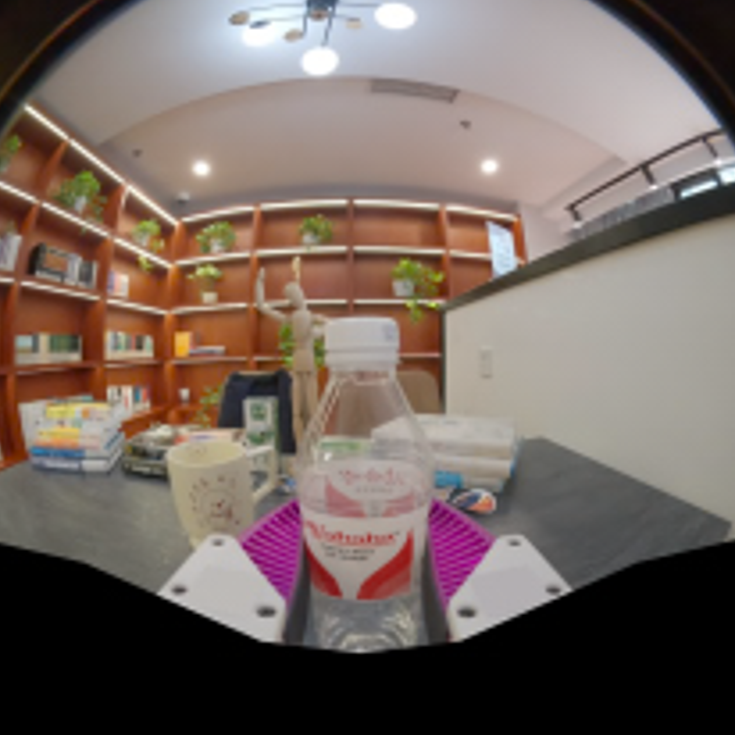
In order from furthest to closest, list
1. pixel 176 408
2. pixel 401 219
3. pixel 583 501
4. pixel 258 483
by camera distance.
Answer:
pixel 401 219
pixel 176 408
pixel 258 483
pixel 583 501

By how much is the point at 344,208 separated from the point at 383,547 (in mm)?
2775

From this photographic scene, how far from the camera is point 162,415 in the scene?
2300 millimetres

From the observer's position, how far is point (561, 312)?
23.20 inches

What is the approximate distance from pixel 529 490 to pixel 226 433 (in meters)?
0.560

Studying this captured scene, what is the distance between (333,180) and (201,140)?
117.0 centimetres

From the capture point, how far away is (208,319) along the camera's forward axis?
245.5 centimetres

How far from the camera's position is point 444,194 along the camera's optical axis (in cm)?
246.1

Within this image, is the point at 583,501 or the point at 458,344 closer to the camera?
the point at 583,501

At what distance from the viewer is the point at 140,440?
0.490 metres

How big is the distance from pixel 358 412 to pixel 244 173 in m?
2.645

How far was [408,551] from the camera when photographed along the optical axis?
0.102 meters

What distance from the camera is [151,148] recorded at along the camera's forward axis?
1326mm

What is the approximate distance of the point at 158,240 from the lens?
1975 millimetres

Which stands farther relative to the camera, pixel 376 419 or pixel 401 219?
pixel 401 219

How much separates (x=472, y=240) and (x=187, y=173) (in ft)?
8.432

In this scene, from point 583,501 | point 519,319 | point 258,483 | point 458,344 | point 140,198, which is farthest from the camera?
point 140,198

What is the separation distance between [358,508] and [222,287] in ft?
9.065

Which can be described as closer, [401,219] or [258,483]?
[258,483]

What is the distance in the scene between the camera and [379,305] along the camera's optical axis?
2.581 m

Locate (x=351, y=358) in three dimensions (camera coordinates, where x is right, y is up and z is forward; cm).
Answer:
(-0.5, 0.3, 10.4)

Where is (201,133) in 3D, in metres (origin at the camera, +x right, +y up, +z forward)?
(-1.096, 1.570, 1.387)

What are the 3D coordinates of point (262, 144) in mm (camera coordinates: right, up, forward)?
(-732, 1578, 1684)
